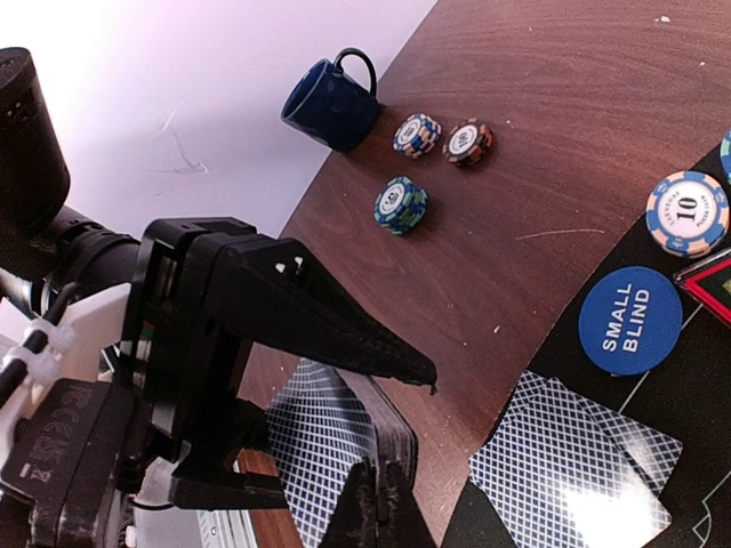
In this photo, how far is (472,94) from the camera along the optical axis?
0.995 ft

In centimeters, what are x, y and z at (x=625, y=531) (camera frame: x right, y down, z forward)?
(9.8, 10.0, 10.3)

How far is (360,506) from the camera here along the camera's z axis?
69 millimetres

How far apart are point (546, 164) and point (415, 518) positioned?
212 millimetres

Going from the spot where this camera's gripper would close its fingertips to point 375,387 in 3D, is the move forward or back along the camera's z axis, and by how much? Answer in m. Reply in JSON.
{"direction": "forward", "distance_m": 0.019}

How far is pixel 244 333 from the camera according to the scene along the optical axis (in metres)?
0.104

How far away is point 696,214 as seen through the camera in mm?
123

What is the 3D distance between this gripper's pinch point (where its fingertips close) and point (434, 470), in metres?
0.120

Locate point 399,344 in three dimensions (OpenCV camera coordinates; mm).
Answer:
(10, 25, 133)

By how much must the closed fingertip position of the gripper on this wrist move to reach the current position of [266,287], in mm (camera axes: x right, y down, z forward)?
(-30, -50, 11)

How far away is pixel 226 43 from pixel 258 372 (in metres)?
0.420

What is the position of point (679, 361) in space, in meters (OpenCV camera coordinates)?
(0.123, 0.036, 0.118)

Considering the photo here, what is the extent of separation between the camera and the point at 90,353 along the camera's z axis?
3.48 inches

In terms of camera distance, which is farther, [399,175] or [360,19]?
[360,19]

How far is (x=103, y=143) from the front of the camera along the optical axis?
0.430m

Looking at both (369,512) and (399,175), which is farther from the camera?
(399,175)

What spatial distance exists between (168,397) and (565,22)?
35.4 cm

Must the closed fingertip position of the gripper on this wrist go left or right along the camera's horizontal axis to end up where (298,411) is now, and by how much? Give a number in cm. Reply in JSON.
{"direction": "left", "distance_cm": 3.0}

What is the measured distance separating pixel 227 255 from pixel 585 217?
0.174m

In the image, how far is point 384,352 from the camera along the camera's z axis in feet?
0.395

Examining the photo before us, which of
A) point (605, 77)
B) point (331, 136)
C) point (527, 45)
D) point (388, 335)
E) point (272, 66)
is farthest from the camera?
point (272, 66)

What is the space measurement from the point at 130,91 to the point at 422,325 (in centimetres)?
47.9

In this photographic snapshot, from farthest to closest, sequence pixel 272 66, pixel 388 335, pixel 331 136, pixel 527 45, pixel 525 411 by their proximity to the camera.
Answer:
pixel 272 66
pixel 331 136
pixel 527 45
pixel 525 411
pixel 388 335

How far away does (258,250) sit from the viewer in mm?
113

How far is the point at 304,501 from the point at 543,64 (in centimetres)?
31.0

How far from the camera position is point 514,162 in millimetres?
237

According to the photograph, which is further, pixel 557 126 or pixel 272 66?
pixel 272 66
